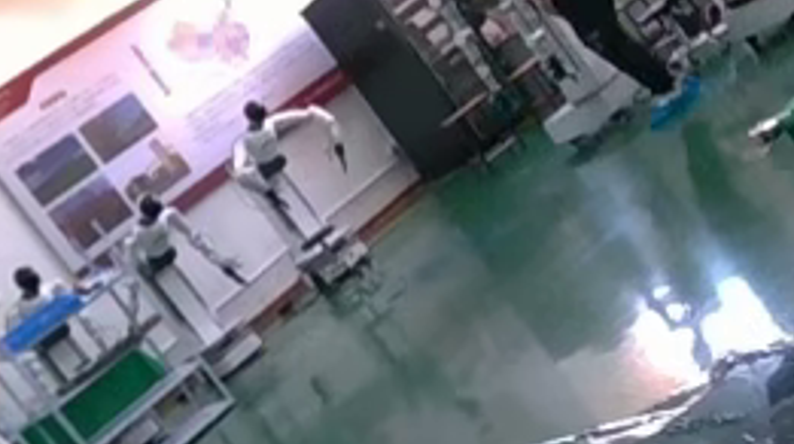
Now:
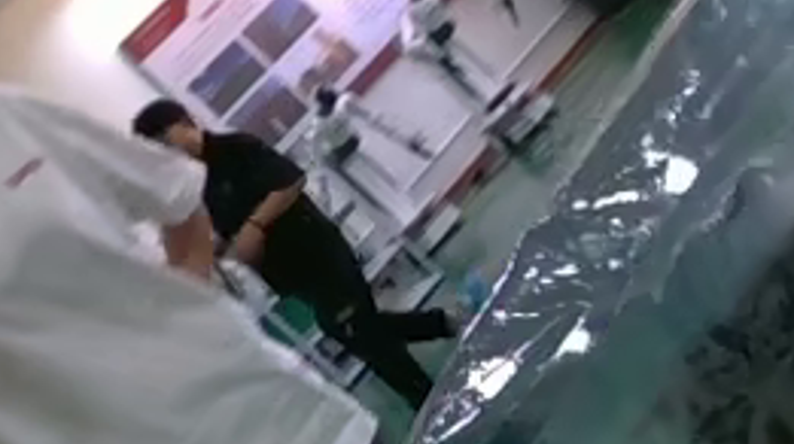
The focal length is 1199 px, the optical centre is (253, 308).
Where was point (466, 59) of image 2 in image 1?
[292, 194]
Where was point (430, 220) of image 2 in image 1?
[232, 344]
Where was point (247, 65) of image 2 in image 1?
[79, 160]
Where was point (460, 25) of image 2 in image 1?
[291, 162]
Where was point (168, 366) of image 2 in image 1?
out of view
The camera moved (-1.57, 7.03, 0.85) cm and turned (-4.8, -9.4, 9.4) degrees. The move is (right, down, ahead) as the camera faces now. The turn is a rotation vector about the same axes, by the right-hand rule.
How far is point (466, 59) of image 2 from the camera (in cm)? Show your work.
In image 1: (292, 194)
Lens distortion: small
Without the rotation = (292, 194) rotated by (4.8, 9.4, -9.4) degrees = (464, 67)
Parallax in y = 67 - 59 = 8 px, too small to triangulate
Depth: about 874.7 cm
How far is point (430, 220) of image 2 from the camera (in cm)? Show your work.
In image 1: (232, 344)
Lens distortion: small
Without the rotation = (232, 344) rotated by (4.8, 9.4, -9.4) degrees = (427, 230)
Parallax in y = 230 - 220 = 10 px
Pixels from centre = 230 - 308 = -78 px
Depth = (focal length * move down - pixels from centre * move ahead) / parallax = (1199 * 7.03 - (-78) * 0.85) / 10 = (8428.97 - (-66.3)) / 10 = 8495.27 / 10 = 849.5 cm
